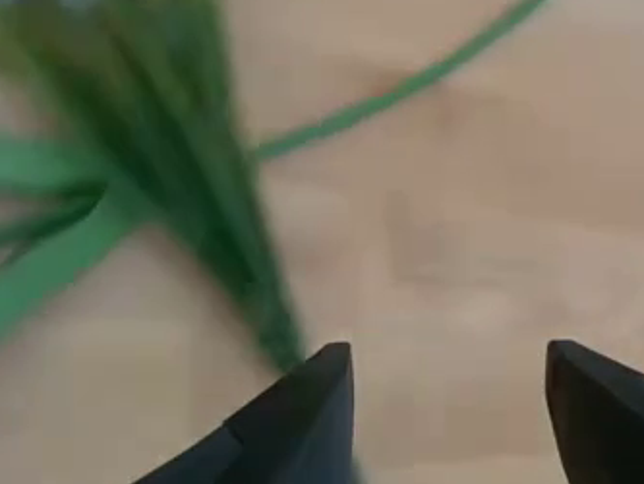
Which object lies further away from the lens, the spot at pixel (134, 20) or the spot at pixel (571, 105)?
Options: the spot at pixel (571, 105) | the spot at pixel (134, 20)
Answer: the spot at pixel (571, 105)
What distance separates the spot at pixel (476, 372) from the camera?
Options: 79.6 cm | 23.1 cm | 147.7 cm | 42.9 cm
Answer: 23.1 cm
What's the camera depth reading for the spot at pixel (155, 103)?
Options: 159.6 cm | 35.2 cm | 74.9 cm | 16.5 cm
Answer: 16.5 cm
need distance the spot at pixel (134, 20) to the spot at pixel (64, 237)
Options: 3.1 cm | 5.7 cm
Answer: 5.7 cm
